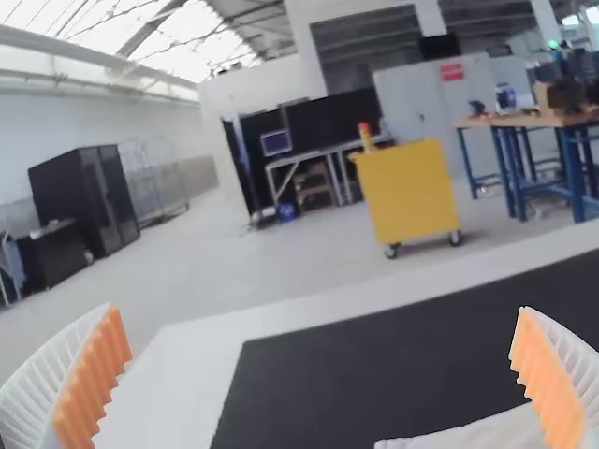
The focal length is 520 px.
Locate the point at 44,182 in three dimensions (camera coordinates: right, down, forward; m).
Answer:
(-4.052, -0.743, 6.458)

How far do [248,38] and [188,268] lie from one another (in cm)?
522.0

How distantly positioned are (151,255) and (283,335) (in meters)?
6.038

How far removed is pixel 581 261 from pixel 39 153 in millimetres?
7161

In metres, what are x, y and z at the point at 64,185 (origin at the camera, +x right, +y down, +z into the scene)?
(-3.687, -0.687, 6.479)

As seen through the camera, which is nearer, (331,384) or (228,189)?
(331,384)

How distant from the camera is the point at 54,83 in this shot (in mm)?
6624

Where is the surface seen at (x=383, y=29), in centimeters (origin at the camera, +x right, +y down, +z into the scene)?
(89.7, -304.5, 711.9)

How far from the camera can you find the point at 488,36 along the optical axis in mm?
6920

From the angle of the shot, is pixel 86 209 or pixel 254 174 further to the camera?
pixel 254 174

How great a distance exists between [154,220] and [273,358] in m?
8.160

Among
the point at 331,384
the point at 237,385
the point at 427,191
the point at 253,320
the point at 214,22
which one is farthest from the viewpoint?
the point at 214,22

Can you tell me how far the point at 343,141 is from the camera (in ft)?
24.078

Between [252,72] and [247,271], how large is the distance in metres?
4.443

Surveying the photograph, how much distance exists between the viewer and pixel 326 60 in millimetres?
7366

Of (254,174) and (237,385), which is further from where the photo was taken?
(254,174)

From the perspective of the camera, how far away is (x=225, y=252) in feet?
19.398

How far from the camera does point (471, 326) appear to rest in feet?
2.449

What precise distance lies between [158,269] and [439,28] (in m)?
5.197

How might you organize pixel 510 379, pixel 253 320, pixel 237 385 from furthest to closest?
pixel 253 320 > pixel 237 385 > pixel 510 379

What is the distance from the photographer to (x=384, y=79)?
7208mm

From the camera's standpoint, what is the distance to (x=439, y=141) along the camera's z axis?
3.940m

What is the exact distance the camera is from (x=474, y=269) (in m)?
1.011
